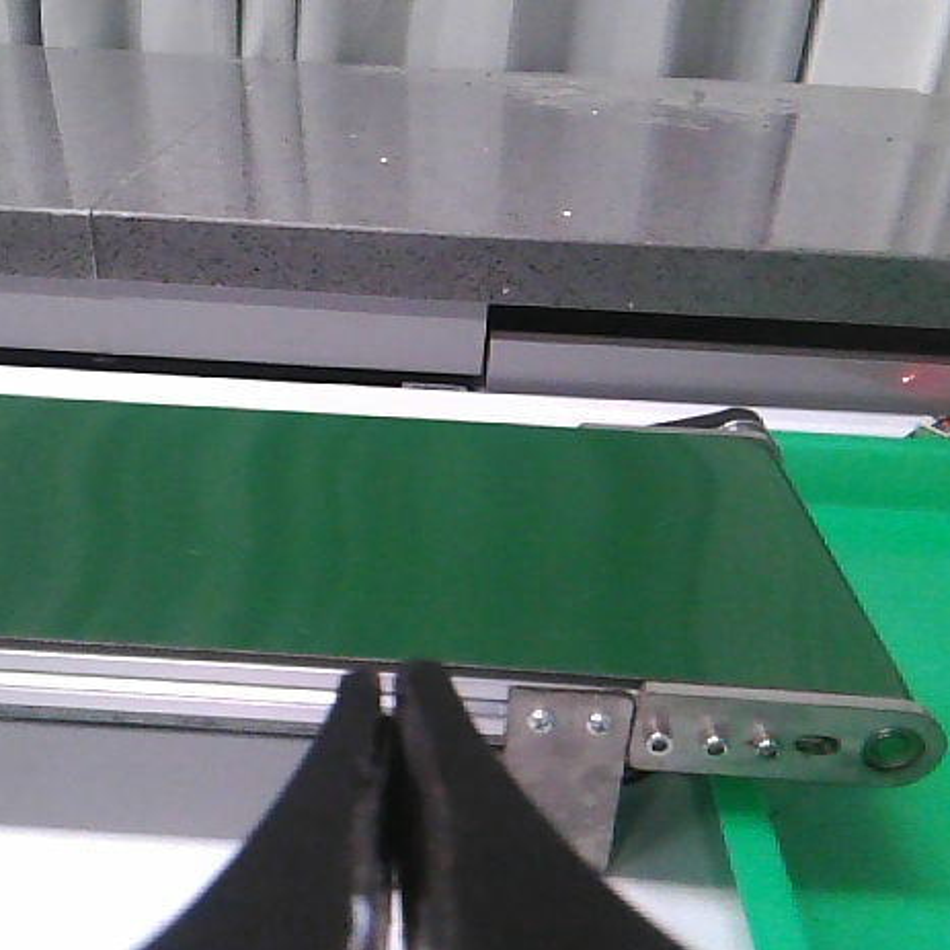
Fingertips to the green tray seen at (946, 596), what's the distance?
approximately 391 millimetres
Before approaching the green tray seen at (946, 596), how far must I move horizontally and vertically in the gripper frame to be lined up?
231 millimetres to the right / 130 millimetres down
